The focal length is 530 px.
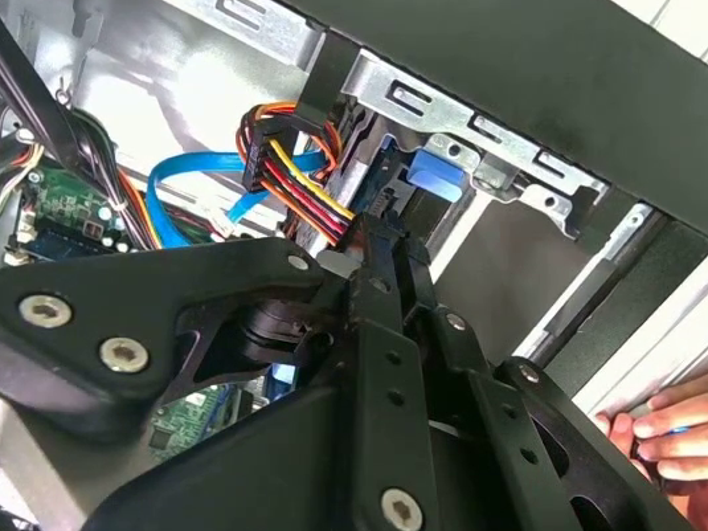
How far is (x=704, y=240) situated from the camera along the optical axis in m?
0.157

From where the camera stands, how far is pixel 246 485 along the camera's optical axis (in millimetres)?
66

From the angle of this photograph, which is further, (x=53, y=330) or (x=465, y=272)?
(x=465, y=272)

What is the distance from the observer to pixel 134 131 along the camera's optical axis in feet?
1.025

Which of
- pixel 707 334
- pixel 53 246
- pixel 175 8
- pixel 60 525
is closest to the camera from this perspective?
pixel 60 525

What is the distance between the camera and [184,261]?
0.095 meters

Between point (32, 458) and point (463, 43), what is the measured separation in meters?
0.123

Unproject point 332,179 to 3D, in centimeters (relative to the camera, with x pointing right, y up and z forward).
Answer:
(-0.8, 3.1, 18.9)

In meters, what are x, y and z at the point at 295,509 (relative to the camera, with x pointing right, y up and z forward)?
(-0.007, -0.031, 0.066)

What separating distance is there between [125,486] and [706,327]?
447 millimetres

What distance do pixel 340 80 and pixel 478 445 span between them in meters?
0.096

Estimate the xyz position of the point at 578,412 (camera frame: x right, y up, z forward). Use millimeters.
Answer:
(50, -33, 115)

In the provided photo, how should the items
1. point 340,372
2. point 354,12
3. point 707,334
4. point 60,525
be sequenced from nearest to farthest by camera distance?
point 60,525, point 340,372, point 354,12, point 707,334

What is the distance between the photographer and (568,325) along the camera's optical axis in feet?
0.579

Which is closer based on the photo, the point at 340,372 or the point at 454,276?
the point at 340,372

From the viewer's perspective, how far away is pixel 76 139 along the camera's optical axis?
0.207m

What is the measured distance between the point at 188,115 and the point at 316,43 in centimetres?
19.8

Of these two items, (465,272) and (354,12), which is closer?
(354,12)

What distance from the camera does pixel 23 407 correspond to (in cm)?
6.8

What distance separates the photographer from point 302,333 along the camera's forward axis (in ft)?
0.379

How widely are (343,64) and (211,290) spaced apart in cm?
7.5

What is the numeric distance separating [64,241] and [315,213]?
0.221 meters

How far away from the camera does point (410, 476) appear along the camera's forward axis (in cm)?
7.0
